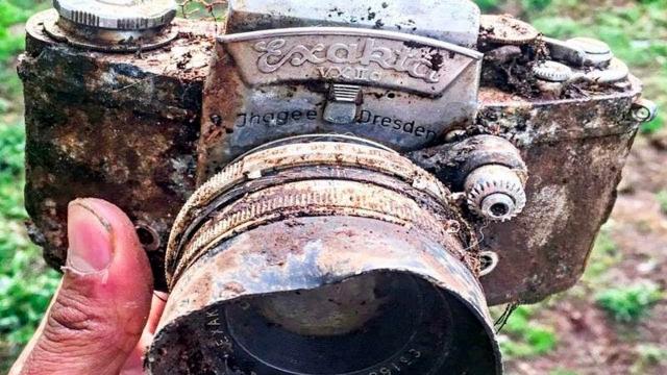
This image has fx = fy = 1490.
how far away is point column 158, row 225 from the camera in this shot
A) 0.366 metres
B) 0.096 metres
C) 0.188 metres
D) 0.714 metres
A) 0.366 metres
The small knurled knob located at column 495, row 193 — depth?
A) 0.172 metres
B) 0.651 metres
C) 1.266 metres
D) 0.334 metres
D) 0.334 metres
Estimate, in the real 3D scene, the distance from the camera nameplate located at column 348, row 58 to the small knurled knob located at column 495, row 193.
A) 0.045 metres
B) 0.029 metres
A) 0.045 metres
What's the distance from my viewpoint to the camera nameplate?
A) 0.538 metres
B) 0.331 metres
B) 0.331 metres
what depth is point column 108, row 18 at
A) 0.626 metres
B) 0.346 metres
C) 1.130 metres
B) 0.346 metres
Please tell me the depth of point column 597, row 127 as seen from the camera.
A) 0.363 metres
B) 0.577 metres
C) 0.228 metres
A) 0.363 metres
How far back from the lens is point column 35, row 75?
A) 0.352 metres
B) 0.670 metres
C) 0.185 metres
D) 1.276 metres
A) 0.352 metres
